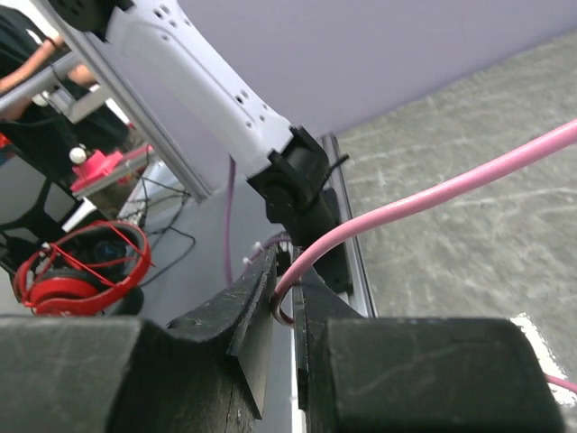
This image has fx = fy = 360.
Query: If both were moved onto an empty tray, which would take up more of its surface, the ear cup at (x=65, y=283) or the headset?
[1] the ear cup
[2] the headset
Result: 2
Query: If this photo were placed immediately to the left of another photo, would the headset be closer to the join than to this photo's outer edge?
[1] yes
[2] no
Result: 2
